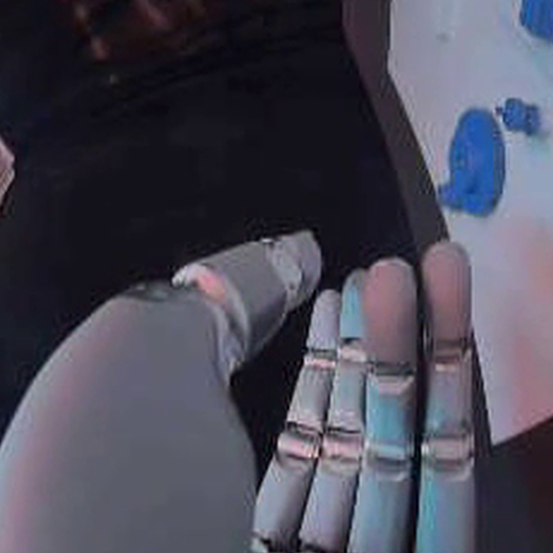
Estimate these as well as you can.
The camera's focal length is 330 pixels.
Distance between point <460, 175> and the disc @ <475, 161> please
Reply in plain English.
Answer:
The real-world distance between point <460, 175> and the disc @ <475, 161> is approximately 1.7 centimeters.
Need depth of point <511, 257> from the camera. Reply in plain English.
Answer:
Point <511, 257> appears at a camera distance of 19.2 centimeters.
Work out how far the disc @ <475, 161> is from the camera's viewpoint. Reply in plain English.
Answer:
The z-distance from the camera to the disc @ <475, 161> is 20.6 centimeters.
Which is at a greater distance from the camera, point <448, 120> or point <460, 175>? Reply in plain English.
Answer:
Measured from the camera, the farther of point <448, 120> and point <460, 175> is point <448, 120>.
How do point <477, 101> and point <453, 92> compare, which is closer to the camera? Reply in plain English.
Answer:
Checking point <477, 101> against point <453, 92>, the one with less depth is point <477, 101>.
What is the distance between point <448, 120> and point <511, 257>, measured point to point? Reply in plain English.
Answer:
The straight-line distance between point <448, 120> and point <511, 257> is 12.1 centimeters.
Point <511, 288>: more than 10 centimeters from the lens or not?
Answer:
Yep.
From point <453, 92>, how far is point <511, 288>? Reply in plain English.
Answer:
The estimated distance from point <511, 288> to point <453, 92> is 13.7 centimeters.
